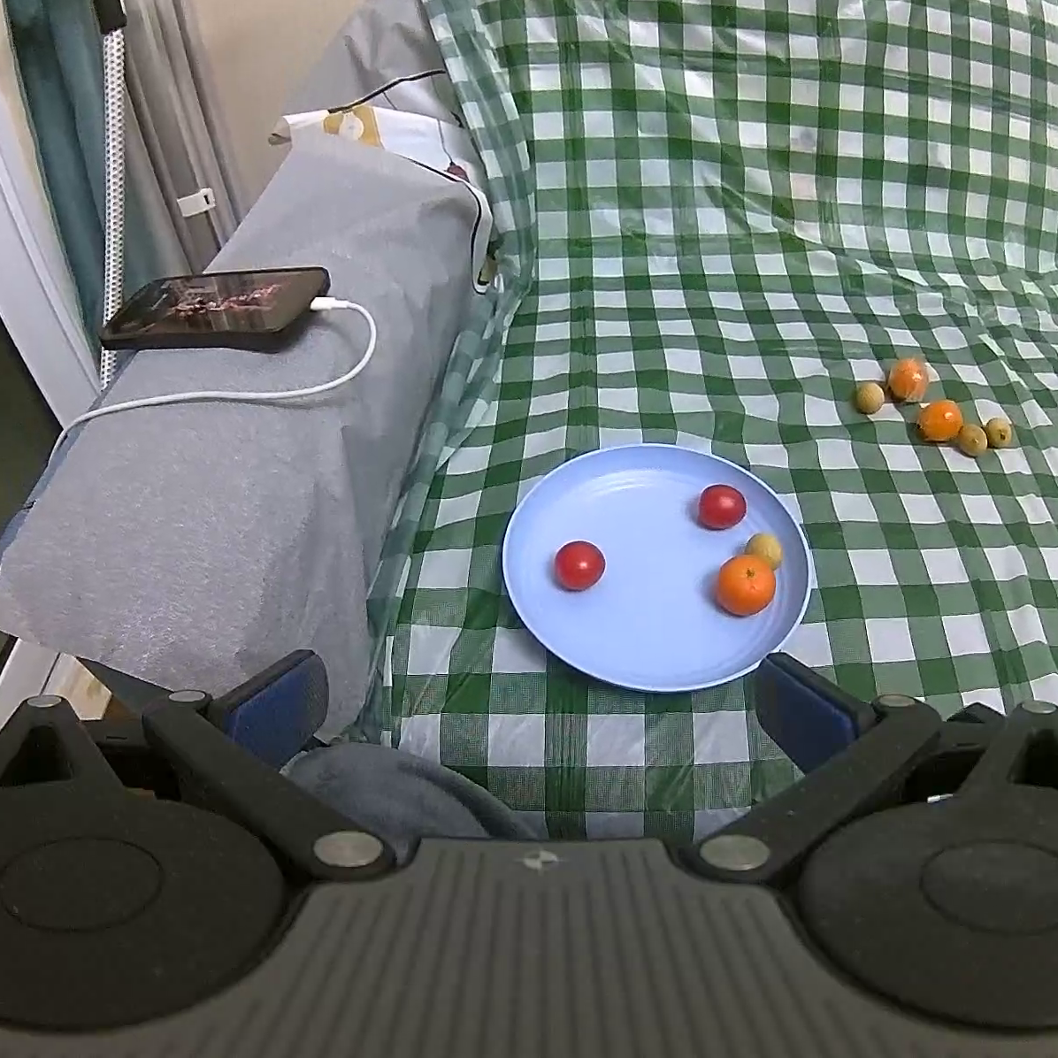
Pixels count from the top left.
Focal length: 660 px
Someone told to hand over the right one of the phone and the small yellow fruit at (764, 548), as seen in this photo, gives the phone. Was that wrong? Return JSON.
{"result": "yes"}

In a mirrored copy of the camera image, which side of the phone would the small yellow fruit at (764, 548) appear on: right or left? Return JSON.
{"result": "left"}

